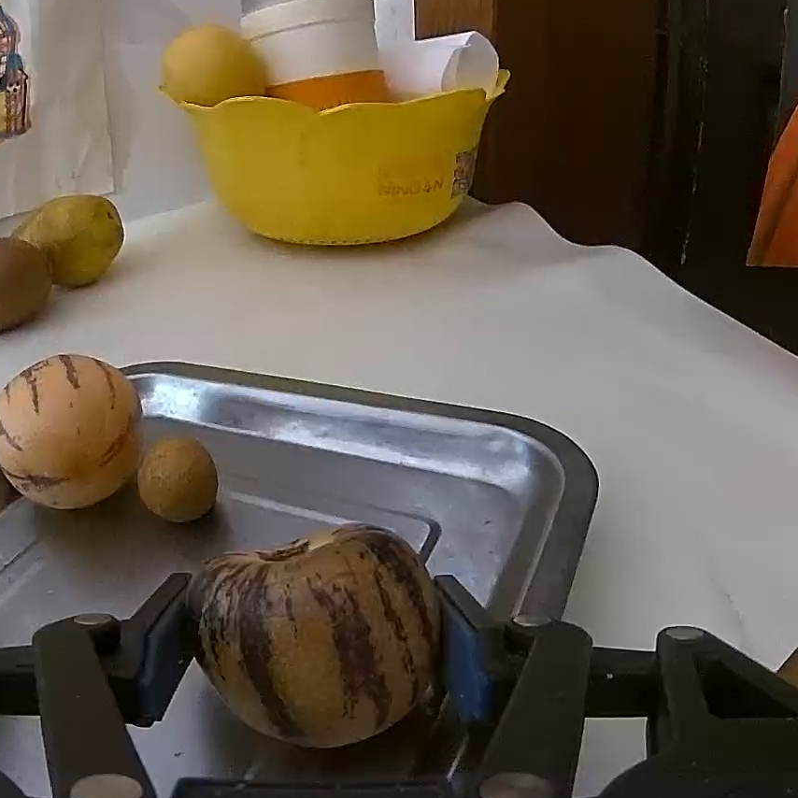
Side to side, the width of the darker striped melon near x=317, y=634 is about 42 millimeters.
